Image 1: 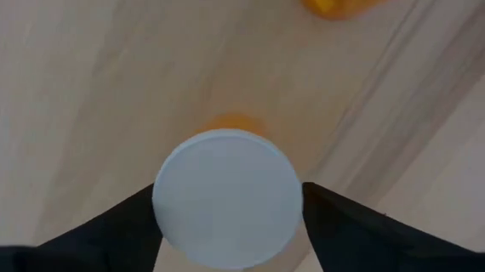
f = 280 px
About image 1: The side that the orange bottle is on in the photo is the right.
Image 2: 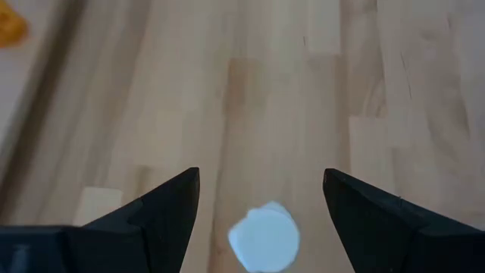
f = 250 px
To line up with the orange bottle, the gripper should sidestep left.
